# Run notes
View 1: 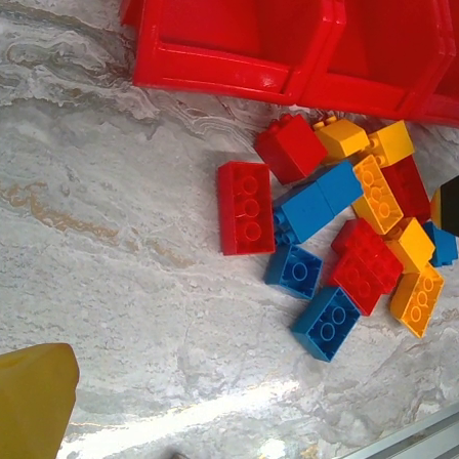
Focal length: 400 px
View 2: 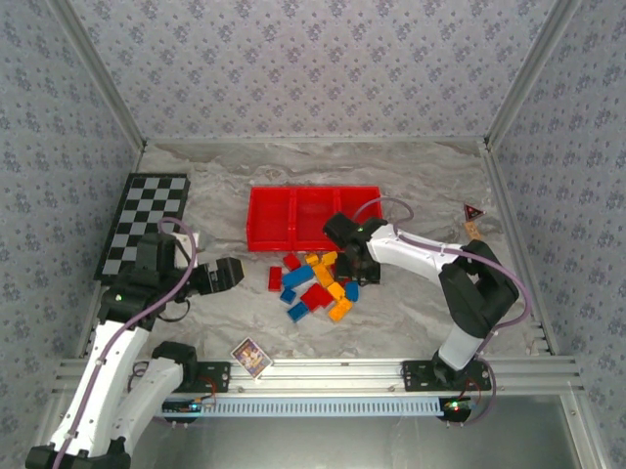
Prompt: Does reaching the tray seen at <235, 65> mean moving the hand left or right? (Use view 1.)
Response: left

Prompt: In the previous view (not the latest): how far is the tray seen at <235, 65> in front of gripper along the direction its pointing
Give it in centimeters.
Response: 21 cm

